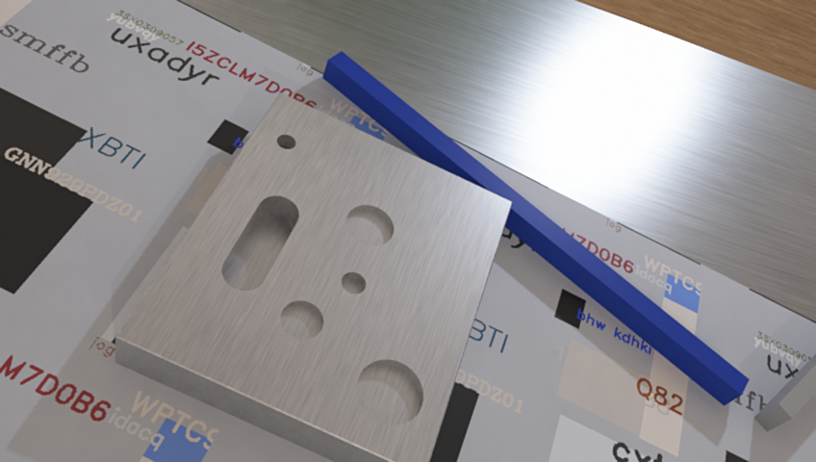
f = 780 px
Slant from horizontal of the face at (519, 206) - 1°
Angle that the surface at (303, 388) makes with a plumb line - 90°
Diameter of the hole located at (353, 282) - 1 centimetre
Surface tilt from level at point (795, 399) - 0°
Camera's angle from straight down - 39°
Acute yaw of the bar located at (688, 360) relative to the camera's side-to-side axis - 38°
